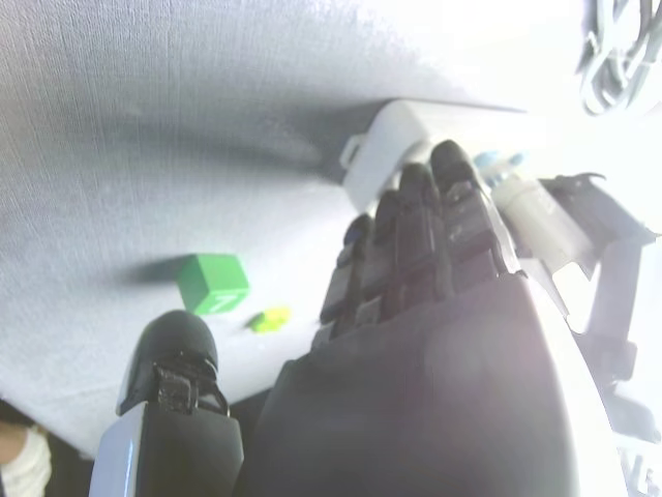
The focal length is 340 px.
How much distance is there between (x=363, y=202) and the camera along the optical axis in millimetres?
226

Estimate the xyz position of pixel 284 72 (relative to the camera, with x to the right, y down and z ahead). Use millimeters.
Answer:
(-32, -89, 159)

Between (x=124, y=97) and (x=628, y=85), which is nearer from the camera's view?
(x=124, y=97)

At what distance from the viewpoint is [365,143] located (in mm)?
218

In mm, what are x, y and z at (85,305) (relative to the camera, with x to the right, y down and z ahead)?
(-189, 29, 237)

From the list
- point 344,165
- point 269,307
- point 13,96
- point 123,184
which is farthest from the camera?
point 269,307

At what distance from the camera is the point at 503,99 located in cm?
25.8

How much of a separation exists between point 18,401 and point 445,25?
46.5 cm

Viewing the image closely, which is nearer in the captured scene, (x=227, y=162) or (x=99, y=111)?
(x=99, y=111)

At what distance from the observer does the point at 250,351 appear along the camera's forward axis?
50.1 cm

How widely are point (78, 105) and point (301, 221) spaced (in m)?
0.159

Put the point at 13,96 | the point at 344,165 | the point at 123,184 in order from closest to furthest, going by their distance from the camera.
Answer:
the point at 13,96 < the point at 123,184 < the point at 344,165

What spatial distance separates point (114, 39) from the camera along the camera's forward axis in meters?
0.116

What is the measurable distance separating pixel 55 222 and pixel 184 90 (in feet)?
0.317

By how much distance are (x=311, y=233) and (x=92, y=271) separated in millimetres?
155

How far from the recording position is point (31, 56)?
108 millimetres

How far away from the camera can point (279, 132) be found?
0.611ft

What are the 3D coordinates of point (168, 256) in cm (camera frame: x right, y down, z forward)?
(-12.6, -0.6, 23.2)

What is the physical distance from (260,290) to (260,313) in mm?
62

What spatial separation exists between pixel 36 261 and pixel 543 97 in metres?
0.371

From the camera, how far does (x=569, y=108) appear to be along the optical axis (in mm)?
313

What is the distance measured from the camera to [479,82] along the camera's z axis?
22.9 cm

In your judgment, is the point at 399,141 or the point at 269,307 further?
the point at 269,307
